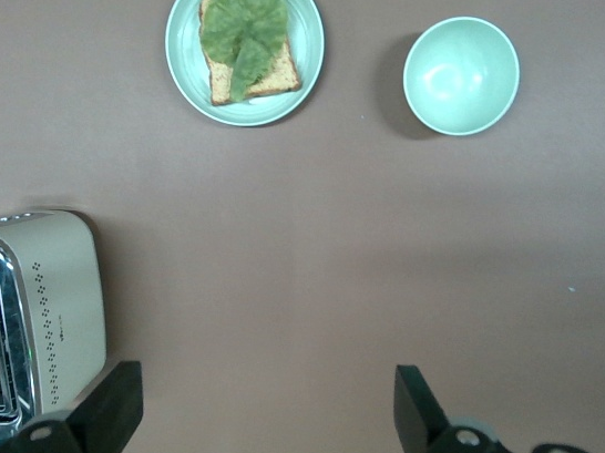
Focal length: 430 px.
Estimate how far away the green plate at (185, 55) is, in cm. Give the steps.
True size ≈ 20.0 cm
Edge pixels: (165, 43), (324, 43)
Size in pixels = 324 - 165 = 159 px
Depth = focal length × true size / size in pixels = 430 × 20.0 / 159 = 54.1 cm
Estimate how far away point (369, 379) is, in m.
0.626
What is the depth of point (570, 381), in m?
0.618
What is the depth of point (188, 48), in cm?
54.9
